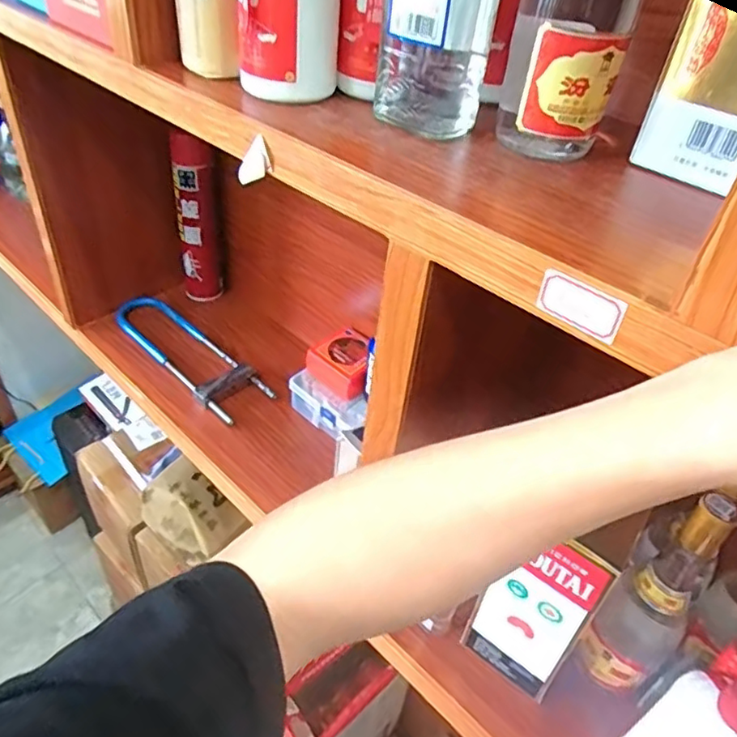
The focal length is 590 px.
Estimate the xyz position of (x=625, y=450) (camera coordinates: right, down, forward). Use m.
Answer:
(0.099, 0.030, 0.232)

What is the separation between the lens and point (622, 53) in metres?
0.36

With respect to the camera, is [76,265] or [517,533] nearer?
[517,533]

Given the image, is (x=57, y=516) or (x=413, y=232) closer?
(x=413, y=232)

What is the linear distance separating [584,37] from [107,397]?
1419 mm

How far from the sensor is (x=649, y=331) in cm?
28.0

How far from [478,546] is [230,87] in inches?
16.01

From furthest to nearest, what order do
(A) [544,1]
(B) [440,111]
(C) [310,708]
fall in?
(C) [310,708] → (B) [440,111] → (A) [544,1]

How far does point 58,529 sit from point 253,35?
1.81m

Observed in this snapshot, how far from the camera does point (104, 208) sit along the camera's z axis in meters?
0.88

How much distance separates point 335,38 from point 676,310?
12.99 inches

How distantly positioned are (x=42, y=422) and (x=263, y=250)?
3.821 feet

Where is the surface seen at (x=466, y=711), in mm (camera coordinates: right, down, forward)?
(100, 347, 639)

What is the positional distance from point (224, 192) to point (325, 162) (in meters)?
0.60

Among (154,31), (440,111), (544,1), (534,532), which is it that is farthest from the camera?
(154,31)

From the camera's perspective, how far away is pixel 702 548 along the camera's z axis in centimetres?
49.0

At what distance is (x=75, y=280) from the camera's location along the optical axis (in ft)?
3.06

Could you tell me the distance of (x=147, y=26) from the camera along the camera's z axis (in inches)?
18.63

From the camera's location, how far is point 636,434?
0.23 metres

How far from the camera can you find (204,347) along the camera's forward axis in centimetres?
95.2

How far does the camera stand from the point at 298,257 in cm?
92.8

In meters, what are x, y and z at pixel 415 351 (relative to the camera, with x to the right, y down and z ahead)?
(0.032, -0.014, 0.410)

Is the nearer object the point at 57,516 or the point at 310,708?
the point at 310,708
